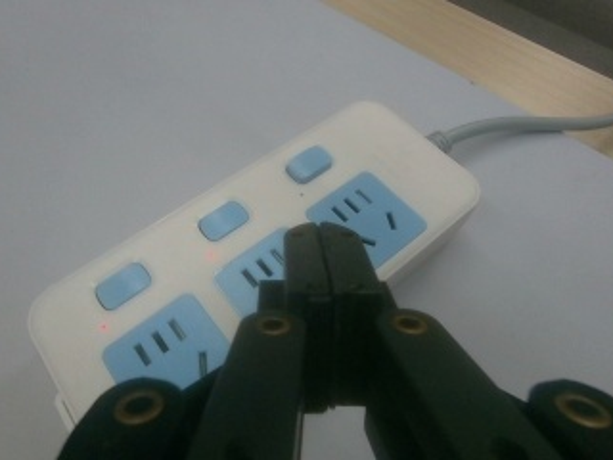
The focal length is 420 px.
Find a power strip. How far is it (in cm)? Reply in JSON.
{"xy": [138, 317], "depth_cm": 13.7}
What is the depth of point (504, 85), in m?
0.281
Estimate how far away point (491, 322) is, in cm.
17.0
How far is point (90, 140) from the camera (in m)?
0.214
